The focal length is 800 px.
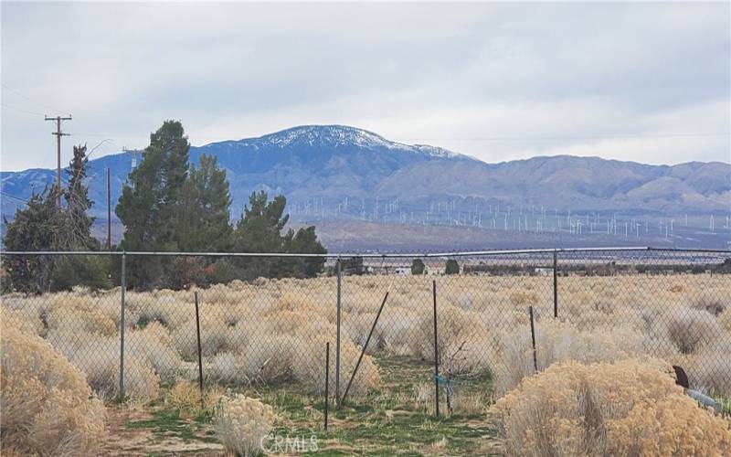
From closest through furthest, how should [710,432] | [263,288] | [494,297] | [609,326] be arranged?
[710,432]
[609,326]
[494,297]
[263,288]

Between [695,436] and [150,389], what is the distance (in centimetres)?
823

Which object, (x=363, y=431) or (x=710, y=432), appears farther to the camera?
(x=363, y=431)

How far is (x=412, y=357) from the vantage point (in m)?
16.8

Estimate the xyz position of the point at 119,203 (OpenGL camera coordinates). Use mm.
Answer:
(-11025, 1125, -36000)

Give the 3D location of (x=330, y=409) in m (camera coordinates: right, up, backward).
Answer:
(-0.52, -2.67, -11.84)

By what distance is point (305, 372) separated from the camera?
1361 centimetres

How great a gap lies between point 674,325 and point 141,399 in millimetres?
11125

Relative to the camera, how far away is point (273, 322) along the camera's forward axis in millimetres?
17234

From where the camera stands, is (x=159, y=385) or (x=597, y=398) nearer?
(x=597, y=398)

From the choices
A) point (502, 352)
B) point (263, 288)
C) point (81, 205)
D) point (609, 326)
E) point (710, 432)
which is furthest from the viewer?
point (81, 205)

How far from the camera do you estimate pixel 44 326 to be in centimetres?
2042

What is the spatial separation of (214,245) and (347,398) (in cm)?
2568

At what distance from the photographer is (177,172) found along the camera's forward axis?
38.5 meters

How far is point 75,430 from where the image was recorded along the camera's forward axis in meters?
8.03

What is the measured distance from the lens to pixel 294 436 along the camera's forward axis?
10.2 meters

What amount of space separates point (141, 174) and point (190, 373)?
2370 centimetres

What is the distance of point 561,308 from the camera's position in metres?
22.7

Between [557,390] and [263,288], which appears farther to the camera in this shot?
[263,288]

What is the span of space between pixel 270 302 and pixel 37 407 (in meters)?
15.2

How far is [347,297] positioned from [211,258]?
553 inches

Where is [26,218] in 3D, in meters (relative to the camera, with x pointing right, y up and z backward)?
(-15.22, 0.43, -36.06)

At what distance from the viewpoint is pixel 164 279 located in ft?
110
